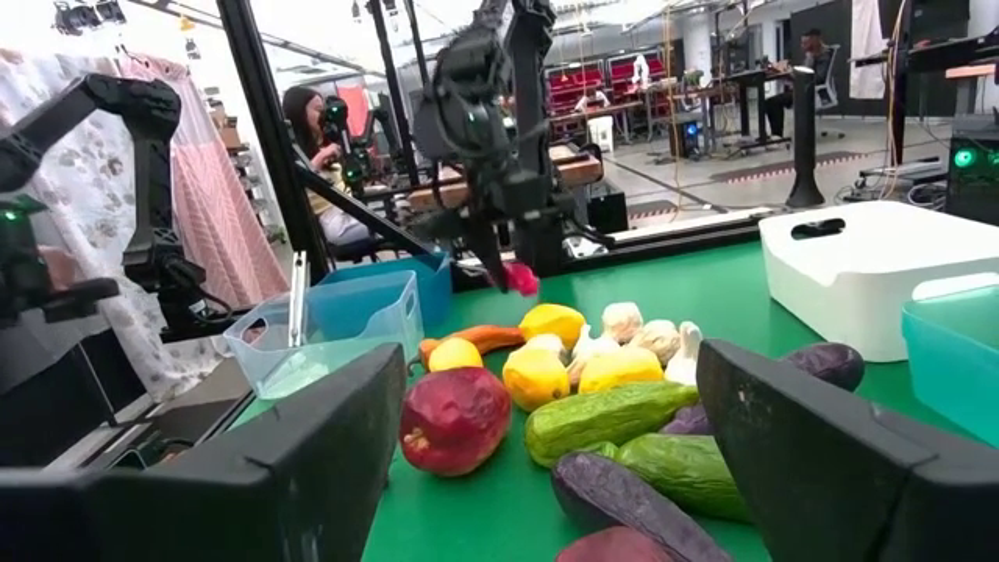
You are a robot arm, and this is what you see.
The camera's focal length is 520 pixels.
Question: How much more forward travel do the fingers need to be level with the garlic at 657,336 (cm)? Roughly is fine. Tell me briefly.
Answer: Looks like 33 centimeters.

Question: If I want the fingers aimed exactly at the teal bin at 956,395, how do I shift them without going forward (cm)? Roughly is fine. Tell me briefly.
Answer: The offset is 27 centimeters right and 13 centimeters down.

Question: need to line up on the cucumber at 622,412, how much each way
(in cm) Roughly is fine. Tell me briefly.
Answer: 7 centimeters right and 16 centimeters down should do it.

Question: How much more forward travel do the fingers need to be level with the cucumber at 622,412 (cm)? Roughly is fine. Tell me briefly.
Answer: About 21 centimeters along the axis.

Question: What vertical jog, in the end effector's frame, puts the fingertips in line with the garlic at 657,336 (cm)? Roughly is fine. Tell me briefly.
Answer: It's 16 centimeters down in the gripper's frame.

